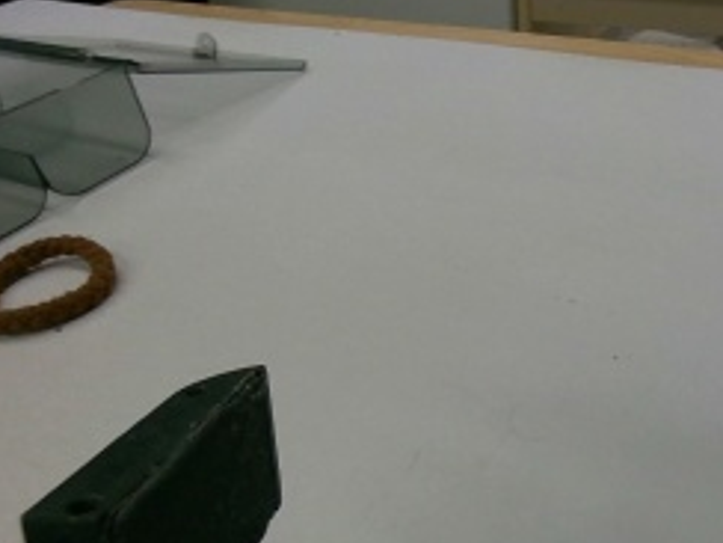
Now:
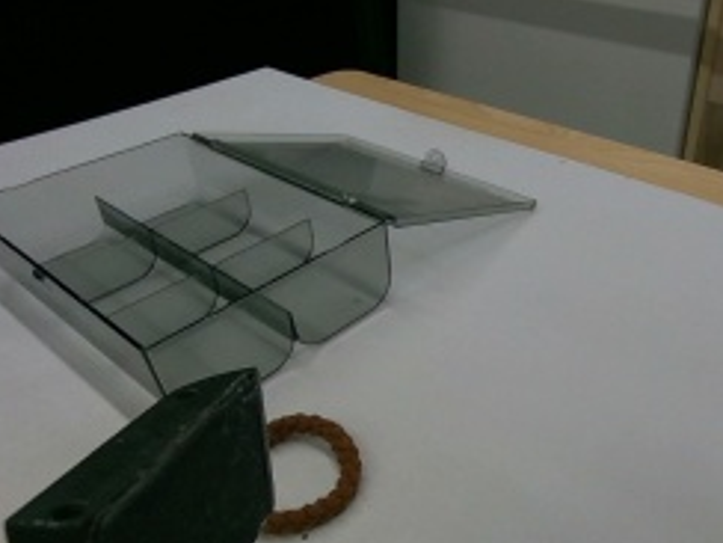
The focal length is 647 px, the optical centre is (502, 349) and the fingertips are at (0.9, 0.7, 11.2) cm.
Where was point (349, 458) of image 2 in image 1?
[100, 260]
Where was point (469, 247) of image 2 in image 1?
[240, 106]
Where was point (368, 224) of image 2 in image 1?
[105, 69]
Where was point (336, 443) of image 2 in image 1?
[86, 253]
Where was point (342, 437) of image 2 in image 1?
[91, 246]
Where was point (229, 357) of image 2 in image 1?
out of view
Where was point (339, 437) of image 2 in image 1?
[88, 247]
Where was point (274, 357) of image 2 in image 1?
[27, 211]
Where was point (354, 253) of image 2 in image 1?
[97, 106]
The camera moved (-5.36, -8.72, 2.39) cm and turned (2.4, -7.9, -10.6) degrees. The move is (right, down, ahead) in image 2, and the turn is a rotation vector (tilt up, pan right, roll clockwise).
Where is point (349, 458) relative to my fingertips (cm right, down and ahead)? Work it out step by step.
Match in image 1: (100, 260)
Lens distortion: small
Without the rotation = (100, 260) rotated by (-2.4, 7.9, 10.6) degrees = (235, 233)
Shift in y = 233 - 458 = -225 px
Pixels from centre = 233 - 349 = -116 px
Depth = (focal length · move down - pixels from centre · move ahead) / shift = (647 · (-8.72) - (-116) · 2.39) / (-225) = (-5641.84 - (-277.24)) / (-225) = -5364.6 / (-225) = 23.8 cm
Right of the camera = (x - centre x) · depth / focal length = (349 - 502) · 23.8 / 647 = -5.6 cm
Down from the camera = (y - centre y) · depth / focal length = (458 - 349) · 23.8 / 647 = 4.0 cm
From the fingertips = (right, down, depth) - fingertips = (-5.6, 4.0, 23.8) - (0.9, 0.7, 11.2) = (-6.5, 3.3, 12.6) cm
Between the fingers? no
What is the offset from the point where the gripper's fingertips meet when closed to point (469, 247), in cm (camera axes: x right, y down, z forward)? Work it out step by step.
Match in image 1: (240, 106)
Lens distortion: small
Without the rotation = (240, 106) rotated by (-2.4, 7.9, 10.6) degrees = (385, 112)
Shift in y = 112 - 247 = -135 px
Pixels from centre = 112 - 349 = -237 px
Depth = (focal length · move down - pixels from centre · move ahead) / shift = (647 · (-8.72) - (-237) · 2.39) / (-135) = (-5641.84 - (-566.43)) / (-135) = -5075.41 / (-135) = 37.6 cm
Right of the camera = (x - centre x) · depth / focal length = (469 - 502) · 37.6 / 647 = -1.9 cm
Down from the camera = (y - centre y) · depth / focal length = (247 - 349) · 37.6 / 647 = -5.9 cm
From the fingertips = (right, down, depth) - fingertips = (-1.9, -5.9, 37.6) - (0.9, 0.7, 11.2) = (-2.8, -6.6, 26.4) cm
Between the fingers? no
